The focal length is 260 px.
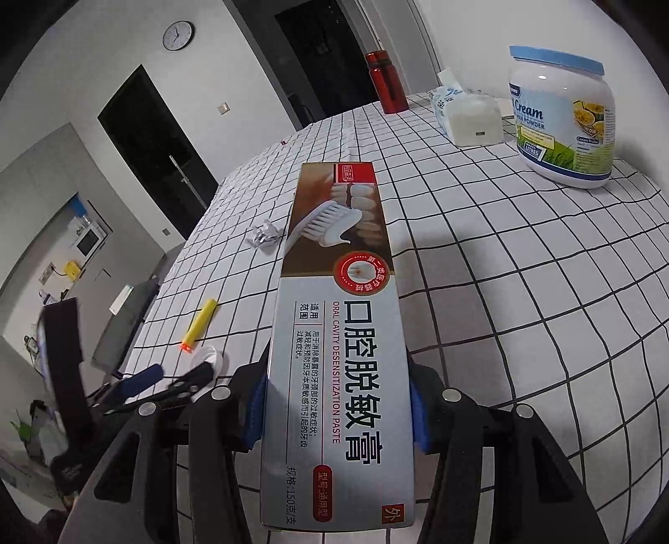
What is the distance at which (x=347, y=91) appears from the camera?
263.0 centimetres

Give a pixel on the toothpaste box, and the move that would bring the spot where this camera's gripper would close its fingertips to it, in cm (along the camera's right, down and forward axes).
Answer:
[335,347], offset (-0.1, -1.3, -3.2)

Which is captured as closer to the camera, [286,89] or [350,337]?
[350,337]

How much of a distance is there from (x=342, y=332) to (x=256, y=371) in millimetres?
37

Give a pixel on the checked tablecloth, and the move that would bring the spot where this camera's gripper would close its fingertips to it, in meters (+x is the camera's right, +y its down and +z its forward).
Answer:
[523, 293], offset (0.134, -0.031, 0.020)

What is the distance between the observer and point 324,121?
0.78 m

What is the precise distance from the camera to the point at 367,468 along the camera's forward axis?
0.07 m

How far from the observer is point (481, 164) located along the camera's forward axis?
0.885ft

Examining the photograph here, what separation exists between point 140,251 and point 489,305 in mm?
3279

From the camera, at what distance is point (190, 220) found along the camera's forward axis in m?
2.70

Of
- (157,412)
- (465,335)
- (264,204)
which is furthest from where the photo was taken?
(264,204)

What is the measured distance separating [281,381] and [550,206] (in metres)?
0.28

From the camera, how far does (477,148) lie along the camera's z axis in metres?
0.30

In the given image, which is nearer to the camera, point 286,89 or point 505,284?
point 505,284

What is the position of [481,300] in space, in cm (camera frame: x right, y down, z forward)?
(10.3, 1.0, 16.2)

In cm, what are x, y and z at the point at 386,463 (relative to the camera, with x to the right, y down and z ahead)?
(1.7, 5.9, 7.0)

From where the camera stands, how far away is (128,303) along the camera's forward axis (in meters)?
1.35

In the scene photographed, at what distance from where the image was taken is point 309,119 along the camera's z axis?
9.064ft

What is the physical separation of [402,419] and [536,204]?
0.818ft
